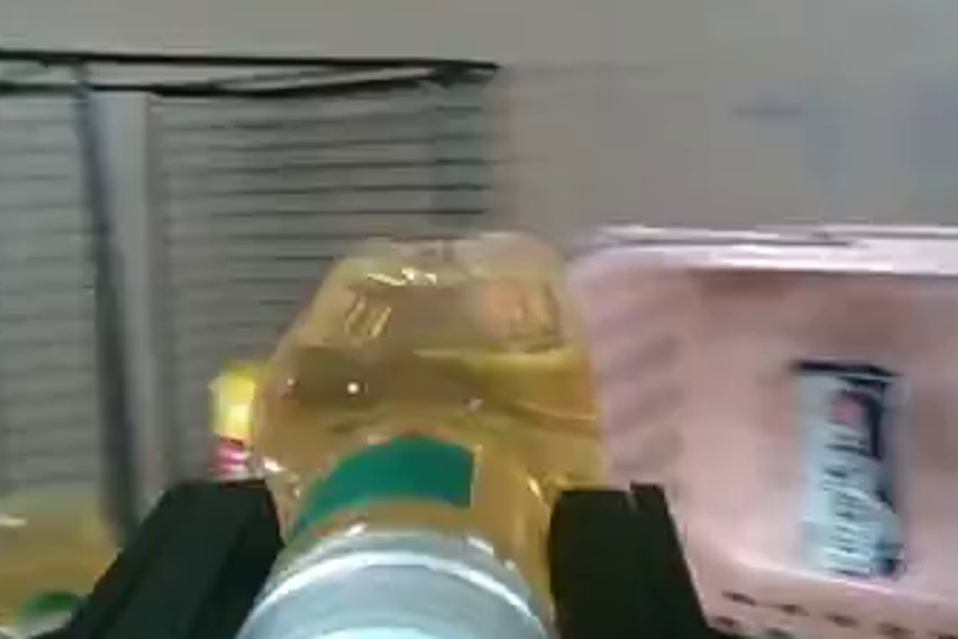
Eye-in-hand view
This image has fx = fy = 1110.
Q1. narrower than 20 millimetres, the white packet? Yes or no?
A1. No.

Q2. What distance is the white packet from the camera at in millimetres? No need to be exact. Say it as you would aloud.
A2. Four hundred sixty-nine millimetres.

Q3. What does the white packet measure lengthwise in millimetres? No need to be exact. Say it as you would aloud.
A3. Eighty-nine millimetres.

